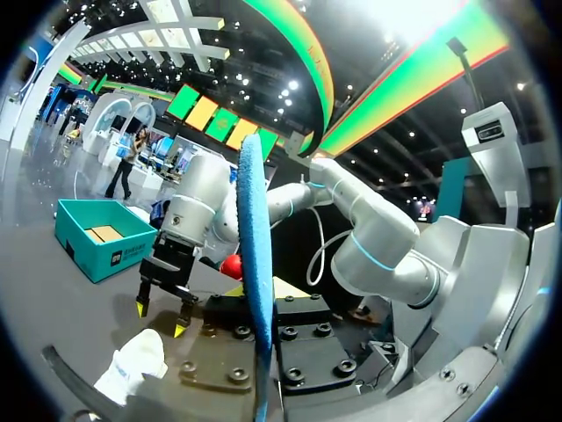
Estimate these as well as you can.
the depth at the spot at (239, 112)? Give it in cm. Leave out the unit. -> 719.2
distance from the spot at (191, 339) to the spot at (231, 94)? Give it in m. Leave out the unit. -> 8.241
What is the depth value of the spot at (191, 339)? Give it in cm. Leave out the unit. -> 40.2
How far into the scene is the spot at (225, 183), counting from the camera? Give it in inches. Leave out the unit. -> 14.6
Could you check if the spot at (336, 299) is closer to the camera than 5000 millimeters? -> Yes
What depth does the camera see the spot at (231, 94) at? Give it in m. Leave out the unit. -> 6.619
